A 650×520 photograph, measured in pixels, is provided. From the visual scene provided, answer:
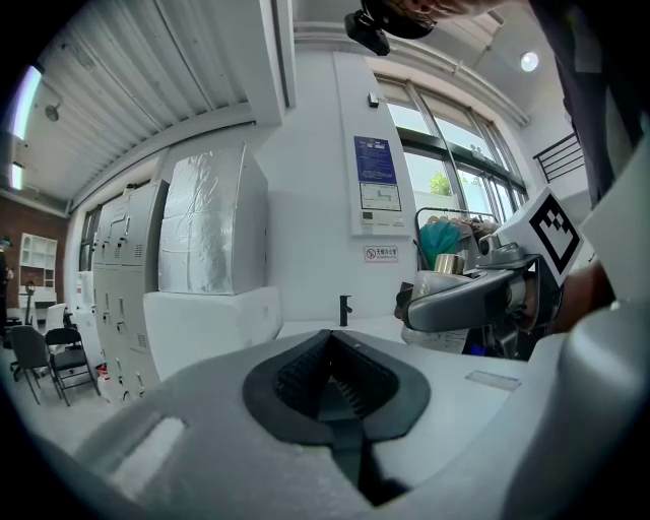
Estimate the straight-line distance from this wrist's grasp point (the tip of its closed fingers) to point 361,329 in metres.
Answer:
0.738

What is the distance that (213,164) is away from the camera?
1.749 feet

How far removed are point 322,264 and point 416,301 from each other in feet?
2.789

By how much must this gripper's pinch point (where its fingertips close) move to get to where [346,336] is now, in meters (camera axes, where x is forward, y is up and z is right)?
(-0.011, -0.002, 0.005)

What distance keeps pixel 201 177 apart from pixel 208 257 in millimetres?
377

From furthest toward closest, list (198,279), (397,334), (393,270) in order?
(393,270)
(397,334)
(198,279)

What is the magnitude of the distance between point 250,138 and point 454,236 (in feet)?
5.675

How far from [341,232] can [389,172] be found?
2.022 ft

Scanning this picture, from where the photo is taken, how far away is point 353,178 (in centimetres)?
100.5

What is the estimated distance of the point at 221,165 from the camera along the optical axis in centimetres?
53.5

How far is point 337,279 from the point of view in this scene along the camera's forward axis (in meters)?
0.947

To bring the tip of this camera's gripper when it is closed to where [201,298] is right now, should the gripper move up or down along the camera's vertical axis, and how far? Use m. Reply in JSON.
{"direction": "down", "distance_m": 0.083}

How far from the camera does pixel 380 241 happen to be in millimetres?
1006

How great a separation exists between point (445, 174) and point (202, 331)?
2.663 m

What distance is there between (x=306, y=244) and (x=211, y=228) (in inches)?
21.46

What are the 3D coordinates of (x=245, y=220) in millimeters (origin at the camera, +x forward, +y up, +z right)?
(606, 158, -355)

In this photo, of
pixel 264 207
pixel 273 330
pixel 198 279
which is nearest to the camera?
pixel 198 279

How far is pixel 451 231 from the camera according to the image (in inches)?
34.27

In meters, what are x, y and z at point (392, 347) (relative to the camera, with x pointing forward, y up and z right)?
(0.078, -0.053, 0.038)

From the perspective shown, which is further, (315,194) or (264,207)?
(315,194)

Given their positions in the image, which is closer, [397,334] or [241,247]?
[241,247]

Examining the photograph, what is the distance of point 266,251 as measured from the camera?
0.920 m

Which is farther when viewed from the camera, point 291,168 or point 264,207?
point 291,168

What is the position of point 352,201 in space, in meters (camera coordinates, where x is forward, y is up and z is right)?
(0.981, 0.374, 0.169)

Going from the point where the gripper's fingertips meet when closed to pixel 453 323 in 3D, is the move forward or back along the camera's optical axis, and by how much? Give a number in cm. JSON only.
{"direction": "back", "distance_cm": 2.3}

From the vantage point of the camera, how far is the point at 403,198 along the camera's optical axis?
101.8cm

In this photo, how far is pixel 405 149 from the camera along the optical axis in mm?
1507
